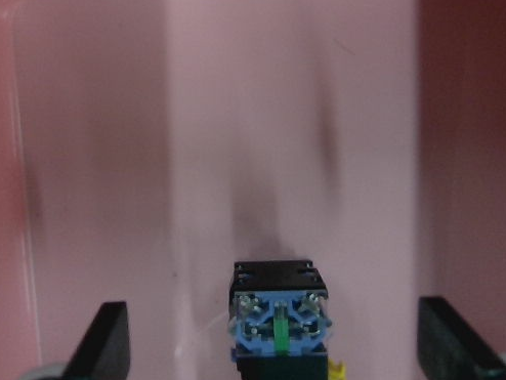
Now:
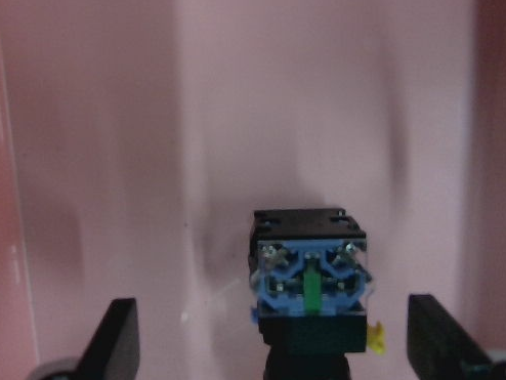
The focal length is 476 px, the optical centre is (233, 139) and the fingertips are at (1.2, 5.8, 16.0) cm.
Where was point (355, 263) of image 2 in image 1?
[318, 310]
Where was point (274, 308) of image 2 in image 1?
[249, 349]
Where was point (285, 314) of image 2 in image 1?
[258, 355]
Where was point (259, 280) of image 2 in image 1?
[236, 325]
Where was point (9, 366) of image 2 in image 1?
out of view
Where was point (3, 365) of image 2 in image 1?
out of view
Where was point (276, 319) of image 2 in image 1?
[251, 358]
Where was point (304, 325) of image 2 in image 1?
[275, 364]
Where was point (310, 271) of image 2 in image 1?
[280, 318]
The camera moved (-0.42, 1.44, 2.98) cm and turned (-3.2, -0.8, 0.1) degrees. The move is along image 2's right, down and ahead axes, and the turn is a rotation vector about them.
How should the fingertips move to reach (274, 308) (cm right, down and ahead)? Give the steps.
Same point in image 1: (249, 349)
Lens distortion: small
Without the rotation = (249, 349) rotated by (3.2, 0.8, -0.1) degrees = (256, 318)
Parallax in x = 256 − 274 = -18 px
Pixels from centre = 256 − 233 = 23 px
Depth = (focal length × move right − pixels from centre × move ahead) / parallax = (476 × (-0.42) − 23 × 2.98) / (-18) = (-199.92 − 68.54) / (-18) = -268.46 / (-18) = 14.9 cm
Right of the camera = (x − centre x) × depth / focal length = (274 − 233) × 14.9 / 476 = 1.3 cm
Down from the camera = (y − centre y) × depth / focal length = (308 − 139) × 14.9 / 476 = 5.3 cm
Offset = (right, down, depth) − fingertips = (1.3, 5.3, 14.9) − (1.2, 5.8, 16.0) = (0.1, -0.5, -1.1) cm
Between the fingers? yes
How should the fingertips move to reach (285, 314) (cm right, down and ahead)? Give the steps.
Same point in image 1: (258, 355)
Lens distortion: small
Without the rotation = (258, 355) rotated by (3.2, 0.8, -0.1) degrees = (264, 324)
Parallax in x = 264 − 285 = -21 px
Pixels from centre = 264 − 233 = 31 px
Depth = (focal length × move right − pixels from centre × move ahead) / parallax = (476 × (-0.42) − 31 × 2.98) / (-21) = (-199.92 − 92.38) / (-21) = -292.3 / (-21) = 13.9 cm
Right of the camera = (x − centre x) × depth / focal length = (285 − 233) × 13.9 / 476 = 1.5 cm
Down from the camera = (y − centre y) × depth / focal length = (314 − 139) × 13.9 / 476 = 5.1 cm
Offset = (right, down, depth) − fingertips = (1.5, 5.1, 13.9) − (1.2, 5.8, 16.0) = (0.3, -0.7, -2.1) cm
Between the fingers? yes
